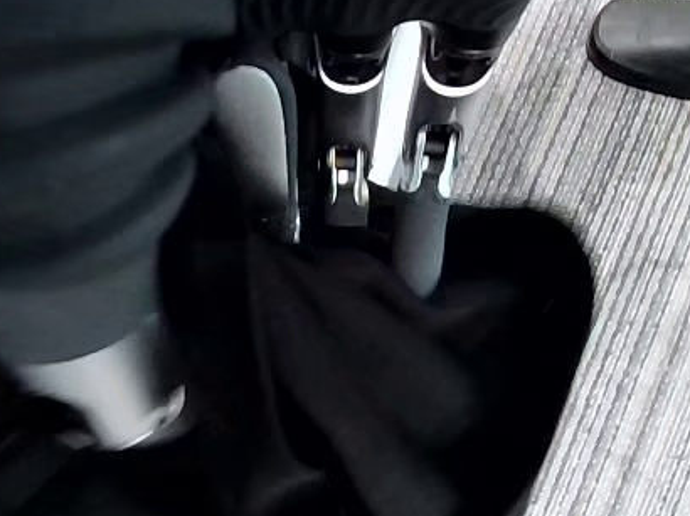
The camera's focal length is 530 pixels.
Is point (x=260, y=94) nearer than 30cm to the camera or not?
Yes.
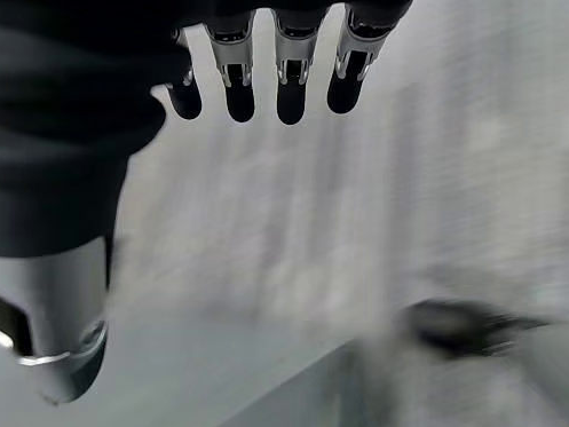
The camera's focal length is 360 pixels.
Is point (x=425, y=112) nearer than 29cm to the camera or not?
No.
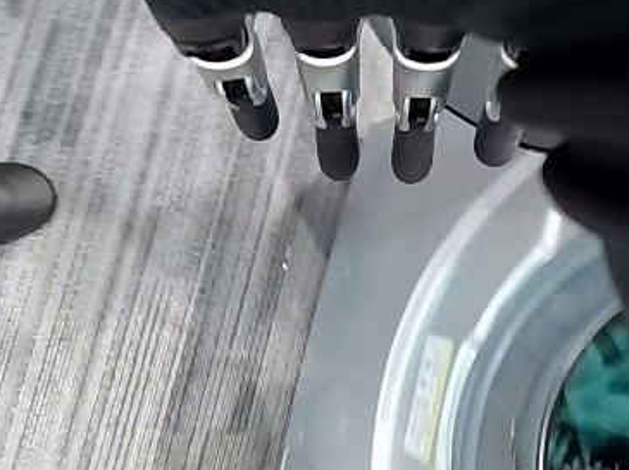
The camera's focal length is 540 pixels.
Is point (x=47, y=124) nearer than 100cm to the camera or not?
Yes.
